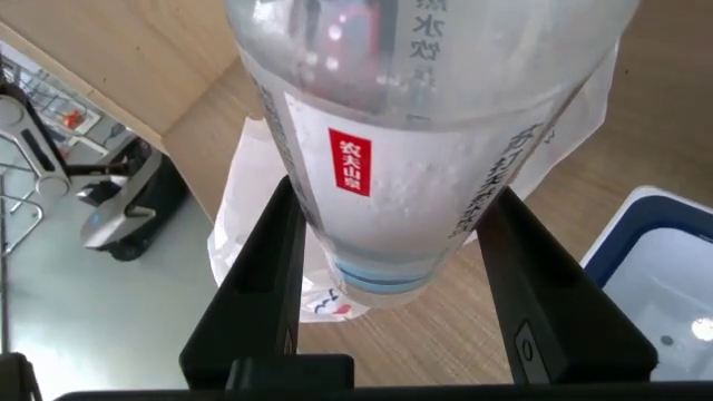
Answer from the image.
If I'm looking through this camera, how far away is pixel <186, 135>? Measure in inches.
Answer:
Approx. 22.2in.
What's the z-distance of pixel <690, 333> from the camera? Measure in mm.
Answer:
Approx. 162mm.
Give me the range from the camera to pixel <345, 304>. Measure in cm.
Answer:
Approx. 26.0cm.
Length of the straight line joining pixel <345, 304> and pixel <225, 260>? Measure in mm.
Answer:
Approx. 89mm.
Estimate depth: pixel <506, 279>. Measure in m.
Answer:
Approx. 0.096m.
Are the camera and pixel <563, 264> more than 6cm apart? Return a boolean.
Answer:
True
